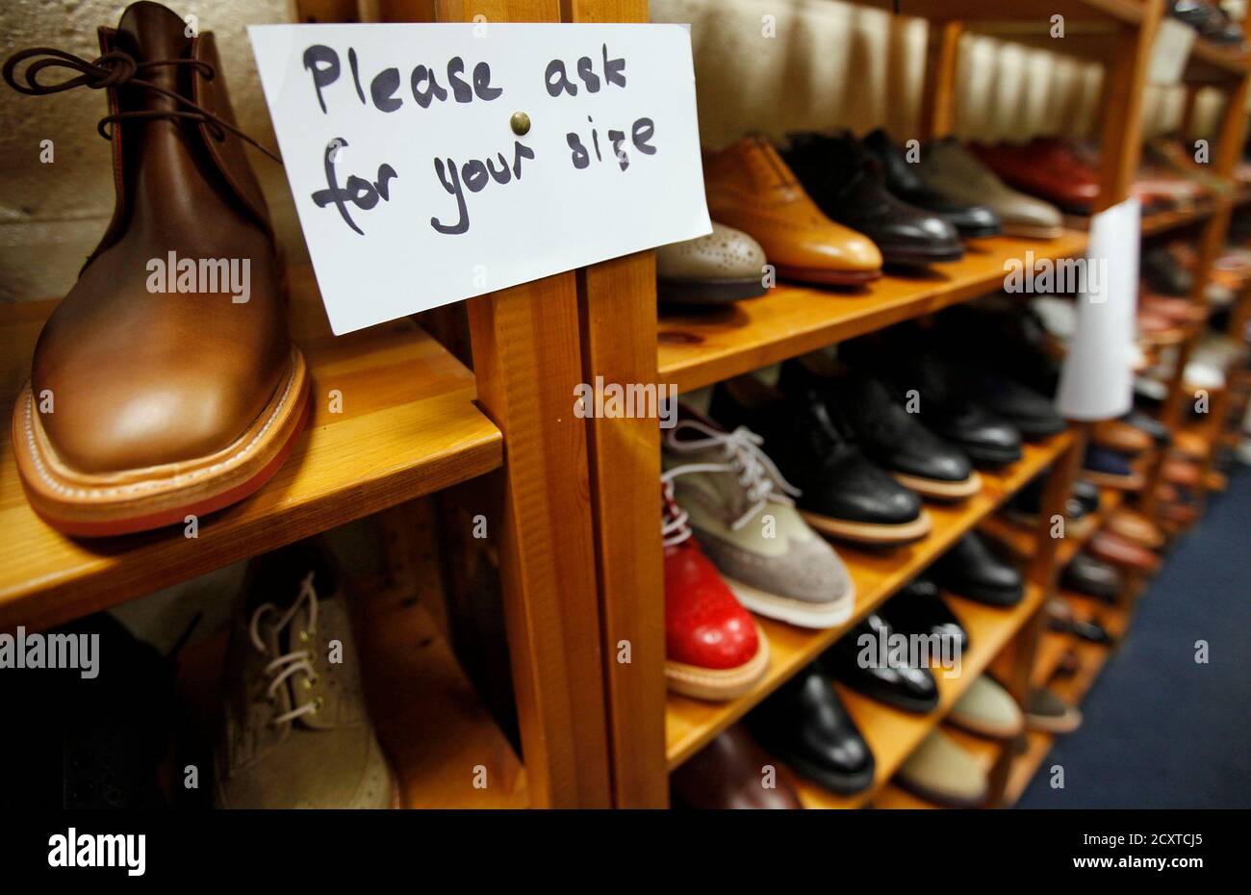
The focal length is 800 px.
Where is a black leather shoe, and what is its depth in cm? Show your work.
Pixel: (822, 465)
Endpoints: (720, 384), (914, 540)
Span in the image = sqrt((914 - 720)**2 + (540 - 384)**2) = 249 px
Physical span ~ 22.1 cm
Depth = focal length * physical span / span in the image = 800 * 22.1 / 249 = 71.0 cm
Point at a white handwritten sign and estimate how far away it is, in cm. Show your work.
Pixel: (467, 162)
Endpoints: (287, 166), (696, 140)
Span in the image = sqrt((696 - 287)**2 + (166 - 140)**2) = 410 px
Physical span ~ 16.7 cm
Depth = focal length * physical span / span in the image = 800 * 16.7 / 410 = 32.6 cm
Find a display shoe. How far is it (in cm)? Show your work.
Pixel: (295, 696)
Endpoints: (283, 549), (305, 806)
Span in the image = sqrt((305 - 283)**2 + (806 - 549)**2) = 258 px
Physical span ~ 15.5 cm
Depth = focal length * physical span / span in the image = 800 * 15.5 / 258 = 48.1 cm
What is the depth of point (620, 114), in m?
0.358
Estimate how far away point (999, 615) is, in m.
0.916
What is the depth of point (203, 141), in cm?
36.9
